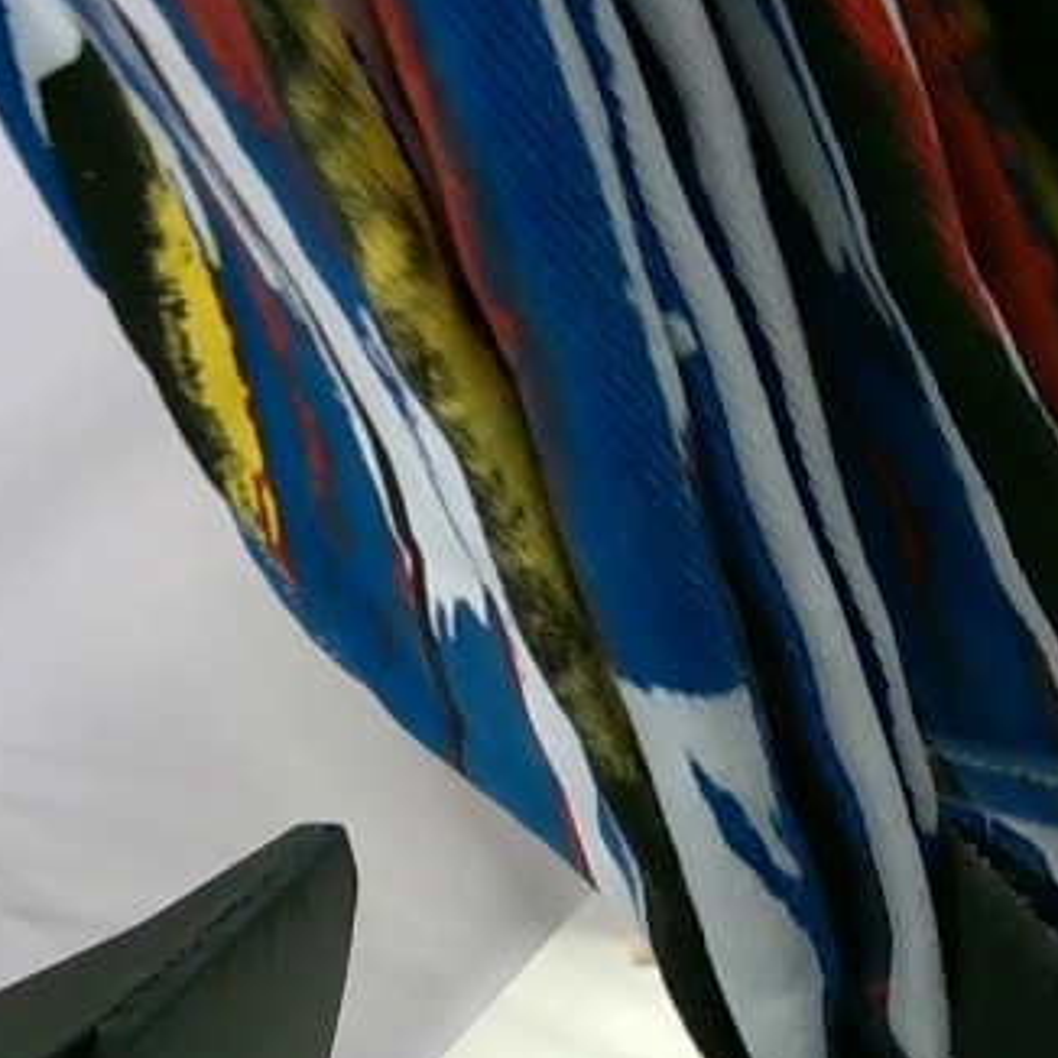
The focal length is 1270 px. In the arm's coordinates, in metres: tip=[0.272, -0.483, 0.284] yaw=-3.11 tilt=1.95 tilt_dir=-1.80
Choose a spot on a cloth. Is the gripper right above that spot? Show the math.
Cloth: at (848, 387)
Where the gripper would land: below the picture
Error right in the picture ≈ 0.048 m
Error up in the picture ≈ -0.010 m (measured in the arm's xy plane; from this camera angle, the point appears above the landing spot)
Picture right, in the arm's axes = (cos(yaw), sin(yaw)) = (cos(-3.11), sin(-3.11)) = (-1.000, -0.032)
Picture up, in the arm's axes = (-sin(yaw), cos(yaw)) = (0.032, -1.000)
Move = error right × picture right + error up × picture up = 0.048 × (-1.000, -0.032) + (-0.010) × (0.032, -1.000) = (-0.048, 0.008) m
Goal = tip + move = (0.272, -0.483) + (-0.048, 0.008) = (0.224, -0.475) m
Distance to move = √((-0.048)² + 0.008²) = 0.049 m
Lined up (within 0.02 m)? 0.049 ≥ 0.02, so no
